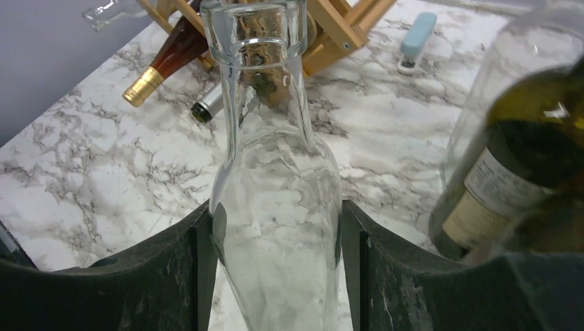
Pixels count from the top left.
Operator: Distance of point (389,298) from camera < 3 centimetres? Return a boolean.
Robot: False
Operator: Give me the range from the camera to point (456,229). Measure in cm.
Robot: The camera is 25.4 centimetres from point (456,229).
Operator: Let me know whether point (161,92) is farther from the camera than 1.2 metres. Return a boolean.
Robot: False
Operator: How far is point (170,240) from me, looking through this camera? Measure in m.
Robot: Somewhere near 0.092 metres.
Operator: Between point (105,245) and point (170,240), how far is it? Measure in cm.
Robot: The distance is about 38.2 centimetres.
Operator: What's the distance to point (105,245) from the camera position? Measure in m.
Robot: Roughly 0.396 metres.
